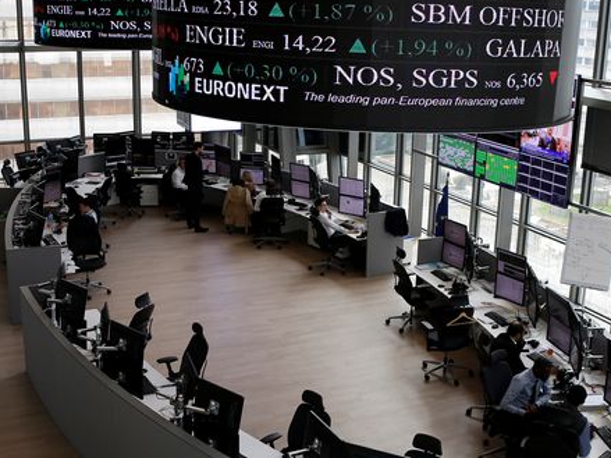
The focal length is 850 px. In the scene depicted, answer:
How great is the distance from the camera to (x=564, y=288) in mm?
12175

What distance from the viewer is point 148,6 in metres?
6.52

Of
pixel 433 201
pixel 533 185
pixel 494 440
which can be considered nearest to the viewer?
pixel 494 440

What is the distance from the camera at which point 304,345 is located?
10195 millimetres

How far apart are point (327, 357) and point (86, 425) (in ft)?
10.7

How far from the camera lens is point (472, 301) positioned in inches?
383

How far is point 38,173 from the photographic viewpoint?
1482 cm

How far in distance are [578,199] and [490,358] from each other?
4.06 meters

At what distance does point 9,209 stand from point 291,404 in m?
6.97

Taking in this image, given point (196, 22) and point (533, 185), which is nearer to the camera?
point (196, 22)

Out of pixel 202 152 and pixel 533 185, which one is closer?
pixel 533 185

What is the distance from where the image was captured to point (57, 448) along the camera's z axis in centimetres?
786

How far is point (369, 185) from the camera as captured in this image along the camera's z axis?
43.5ft

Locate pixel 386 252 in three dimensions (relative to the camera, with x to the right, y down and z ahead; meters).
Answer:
(1.22, 0.36, 12.84)

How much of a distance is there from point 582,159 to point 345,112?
9114mm

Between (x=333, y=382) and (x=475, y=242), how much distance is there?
2.75 m

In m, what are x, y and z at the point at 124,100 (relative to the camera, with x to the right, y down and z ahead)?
(-4.16, -2.95, 19.80)

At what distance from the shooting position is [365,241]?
42.0 ft

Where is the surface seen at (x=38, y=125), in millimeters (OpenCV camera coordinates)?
(-5934, -2290, 19186)

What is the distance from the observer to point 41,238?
36.7 ft

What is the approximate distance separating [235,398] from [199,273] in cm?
677

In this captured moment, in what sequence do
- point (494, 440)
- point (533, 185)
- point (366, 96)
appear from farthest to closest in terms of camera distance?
1. point (533, 185)
2. point (494, 440)
3. point (366, 96)

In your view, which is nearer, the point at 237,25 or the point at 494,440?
the point at 237,25
